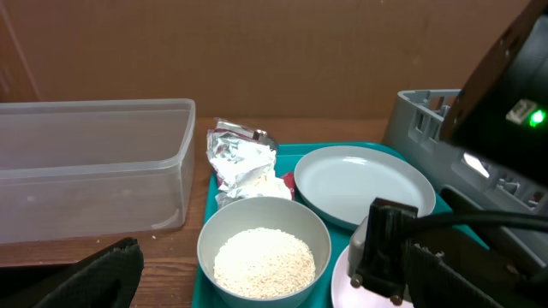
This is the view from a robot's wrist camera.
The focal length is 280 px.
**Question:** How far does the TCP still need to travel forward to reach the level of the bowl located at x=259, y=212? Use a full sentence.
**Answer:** Counting only the direction the gripper points, the bowl located at x=259, y=212 is ahead of the jaw tips by 17.3 centimetres.

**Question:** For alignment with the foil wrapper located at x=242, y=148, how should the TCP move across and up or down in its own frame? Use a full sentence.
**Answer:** Aligning the claw with the foil wrapper located at x=242, y=148 in gripper coordinates takes 4.6 centimetres left and 9.0 centimetres down.

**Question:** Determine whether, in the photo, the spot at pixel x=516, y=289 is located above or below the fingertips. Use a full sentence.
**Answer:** The spot at pixel x=516, y=289 appears below the fingertips in the photo.

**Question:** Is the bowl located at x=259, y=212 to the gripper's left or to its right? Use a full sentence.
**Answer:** Measured against the claw, the bowl located at x=259, y=212 lies left.

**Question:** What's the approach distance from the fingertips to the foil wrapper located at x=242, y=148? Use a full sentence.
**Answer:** The forward distance from the fingertips along the gripper's axis to the foil wrapper located at x=242, y=148 is 28.2 centimetres.

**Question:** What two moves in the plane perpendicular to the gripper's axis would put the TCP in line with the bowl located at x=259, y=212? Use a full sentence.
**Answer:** Aligning the claw with the bowl located at x=259, y=212 in the tool frame takes 1.7 centimetres left and 11.7 centimetres down.

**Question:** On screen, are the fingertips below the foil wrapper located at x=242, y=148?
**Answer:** Yes.

